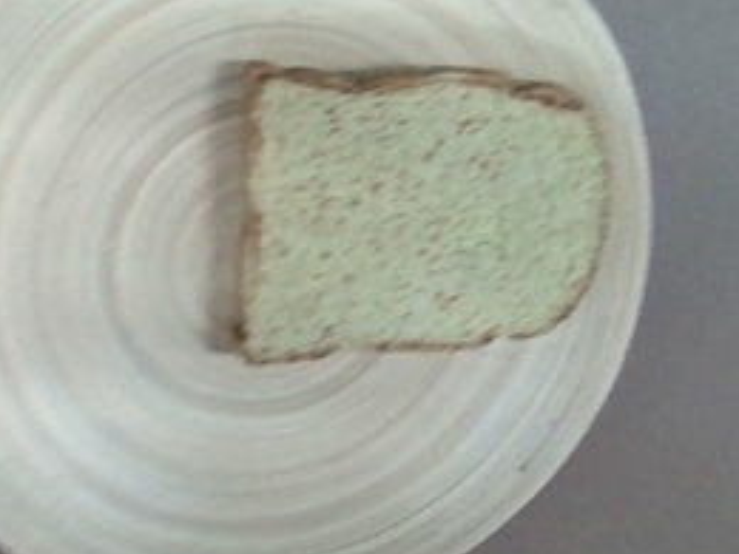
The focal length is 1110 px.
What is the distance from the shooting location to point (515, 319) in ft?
1.513

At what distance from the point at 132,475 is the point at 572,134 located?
21.9cm

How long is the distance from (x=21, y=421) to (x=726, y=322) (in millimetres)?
339

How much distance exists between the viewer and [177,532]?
453mm

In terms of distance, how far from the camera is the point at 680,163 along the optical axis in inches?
20.77

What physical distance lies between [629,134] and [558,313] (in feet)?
0.247

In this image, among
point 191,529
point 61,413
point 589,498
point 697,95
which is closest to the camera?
point 61,413

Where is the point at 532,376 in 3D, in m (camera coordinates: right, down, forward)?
(0.067, 0.043, 0.486)

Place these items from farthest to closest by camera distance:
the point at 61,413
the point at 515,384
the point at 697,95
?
1. the point at 697,95
2. the point at 515,384
3. the point at 61,413

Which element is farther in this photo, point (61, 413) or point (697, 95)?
point (697, 95)

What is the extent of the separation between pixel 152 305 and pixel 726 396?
0.298 m

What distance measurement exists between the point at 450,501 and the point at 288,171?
167mm

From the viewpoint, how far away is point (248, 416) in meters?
0.463

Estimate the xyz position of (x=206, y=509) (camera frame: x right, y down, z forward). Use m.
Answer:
(-0.069, 0.099, 0.458)

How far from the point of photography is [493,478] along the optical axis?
49.0 cm

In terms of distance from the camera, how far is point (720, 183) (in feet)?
1.768

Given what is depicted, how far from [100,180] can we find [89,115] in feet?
0.087

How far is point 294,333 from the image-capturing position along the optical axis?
1.445ft

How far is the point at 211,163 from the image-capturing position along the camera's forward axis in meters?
0.429

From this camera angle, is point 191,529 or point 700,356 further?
point 700,356

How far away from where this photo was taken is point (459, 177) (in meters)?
0.437

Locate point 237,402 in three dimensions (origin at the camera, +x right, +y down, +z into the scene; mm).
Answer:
(-56, 53, 460)
